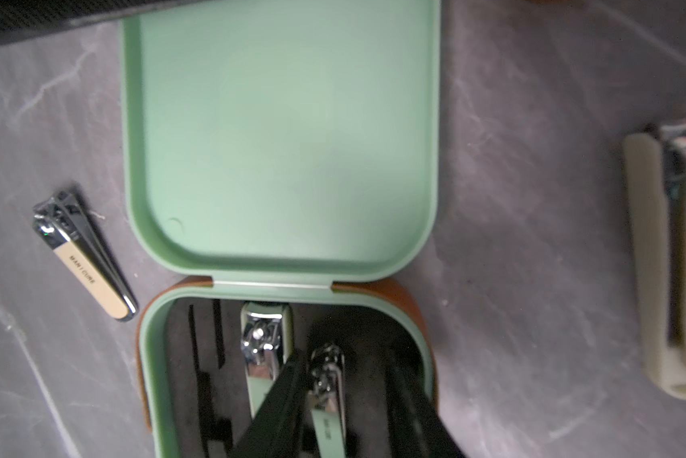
> Tell me: right or left, which direction moves the gripper toward the beige clipper @ (81, 269)?
left
> Given that the beige clipper @ (81, 269) won't move, must the green clipper @ (328, 418) go left or right to reach it?
left
> Please indicate whether the gripper jaws are to the right or left of the green case @ (282, 120) in the image.
right
> To be placed on the beige clipper @ (81, 269), does the green clipper @ (328, 418) have to go down or up in the frame?
up
> Which vertical image direction gets the gripper lined up with the green case @ (282, 120)?
up
> Does pushing the gripper 7 cm ahead make its fingertips undershoot the green case @ (282, 120)? Answer yes or no.
no
